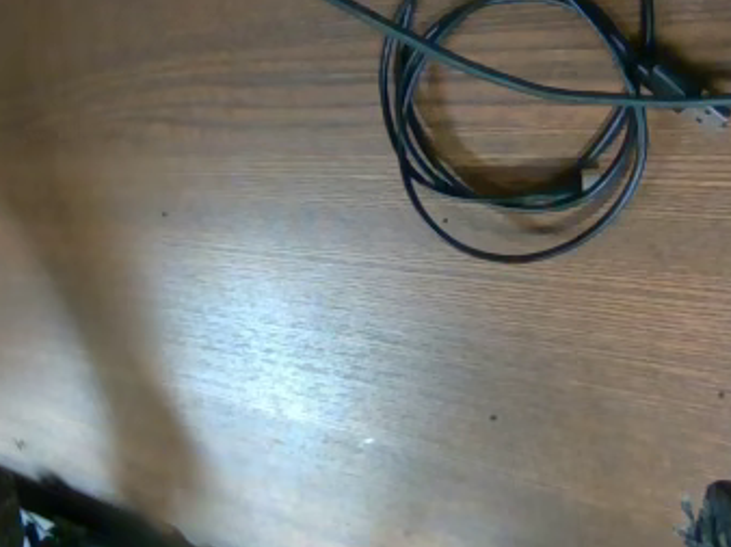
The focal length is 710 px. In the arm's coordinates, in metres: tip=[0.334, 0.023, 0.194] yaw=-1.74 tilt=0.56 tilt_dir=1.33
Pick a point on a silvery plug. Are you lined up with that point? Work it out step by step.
Silvery plug: pixel (712, 113)
Going straight down, the gripper lands at: (664, 171)
Offset right in the picture ≈ 0.012 m
Offset up in the picture ≈ 0.023 m
Picture right, in the arm's axes = (cos(yaw), sin(yaw)) = (cos(-1.74), sin(-1.74)) = (-0.168, -0.986)
Picture up, in the arm's axes = (-sin(yaw), cos(yaw)) = (0.986, -0.168)
Move = offset right × picture right + offset up × picture up = 0.012 × (-0.168, -0.986) + 0.023 × (0.986, -0.168) = (0.021, -0.016) m
New position = tip + move = (0.334, 0.023) + (0.021, -0.016) = (0.355, 0.007) m
Length of the move = √(0.021² + (-0.016)²) = 0.026 m
Lined up (within 0.02 m)? 0.026 ≥ 0.02, so no
